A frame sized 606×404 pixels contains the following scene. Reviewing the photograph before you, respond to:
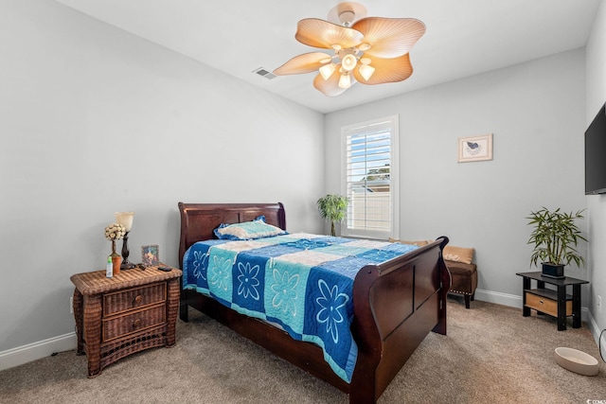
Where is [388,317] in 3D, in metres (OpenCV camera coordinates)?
(0.54, 0.72, 1.79)

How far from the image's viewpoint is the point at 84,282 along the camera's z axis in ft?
7.08

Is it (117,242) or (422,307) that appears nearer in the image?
(422,307)

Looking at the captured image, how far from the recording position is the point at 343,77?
2578mm

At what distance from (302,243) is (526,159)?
2.87 m

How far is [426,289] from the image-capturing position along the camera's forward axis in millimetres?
2404

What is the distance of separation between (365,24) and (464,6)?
117cm

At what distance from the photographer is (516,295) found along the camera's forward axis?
3459 millimetres

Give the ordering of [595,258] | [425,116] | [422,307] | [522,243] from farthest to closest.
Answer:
1. [425,116]
2. [522,243]
3. [595,258]
4. [422,307]

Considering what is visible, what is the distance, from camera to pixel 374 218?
15.7 ft

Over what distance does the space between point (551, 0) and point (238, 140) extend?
11.4 ft

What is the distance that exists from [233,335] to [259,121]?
2.90 meters

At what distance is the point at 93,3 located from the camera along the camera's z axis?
2494 mm

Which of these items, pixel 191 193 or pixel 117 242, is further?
pixel 191 193

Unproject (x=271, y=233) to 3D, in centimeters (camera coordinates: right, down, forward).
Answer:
(-40, 39, 360)

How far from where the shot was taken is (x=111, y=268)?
2.30 meters

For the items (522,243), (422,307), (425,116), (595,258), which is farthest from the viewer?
(425,116)

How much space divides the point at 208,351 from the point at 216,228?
1.43 metres

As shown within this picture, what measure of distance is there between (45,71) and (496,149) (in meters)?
4.79

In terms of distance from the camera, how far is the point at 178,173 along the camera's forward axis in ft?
10.9

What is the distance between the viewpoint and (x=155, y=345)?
2.43m

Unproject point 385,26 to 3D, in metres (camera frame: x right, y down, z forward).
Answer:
(0.56, -1.20, 1.94)

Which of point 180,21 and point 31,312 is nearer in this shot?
point 31,312
